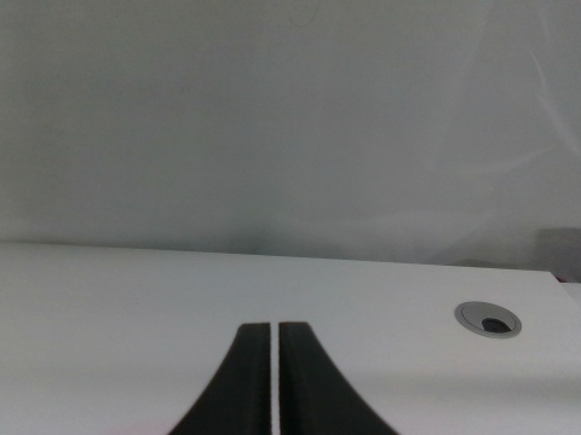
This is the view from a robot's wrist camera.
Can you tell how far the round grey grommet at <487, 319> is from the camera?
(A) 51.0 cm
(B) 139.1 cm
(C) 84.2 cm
(A) 51.0 cm
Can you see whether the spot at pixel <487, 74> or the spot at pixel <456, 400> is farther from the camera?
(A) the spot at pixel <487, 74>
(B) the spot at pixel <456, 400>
(A) the spot at pixel <487, 74>
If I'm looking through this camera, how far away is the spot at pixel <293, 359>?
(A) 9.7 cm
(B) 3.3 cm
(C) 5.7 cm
(A) 9.7 cm
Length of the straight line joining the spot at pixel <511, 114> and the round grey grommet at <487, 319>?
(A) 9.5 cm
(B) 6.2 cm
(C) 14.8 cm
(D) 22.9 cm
(D) 22.9 cm
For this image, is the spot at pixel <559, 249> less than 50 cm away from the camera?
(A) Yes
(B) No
(B) No
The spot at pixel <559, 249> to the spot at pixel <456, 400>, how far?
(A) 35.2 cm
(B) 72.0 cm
(A) 35.2 cm
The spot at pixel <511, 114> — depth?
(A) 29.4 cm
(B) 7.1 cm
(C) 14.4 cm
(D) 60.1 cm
(D) 60.1 cm
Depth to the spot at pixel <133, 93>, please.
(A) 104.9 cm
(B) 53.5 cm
(B) 53.5 cm
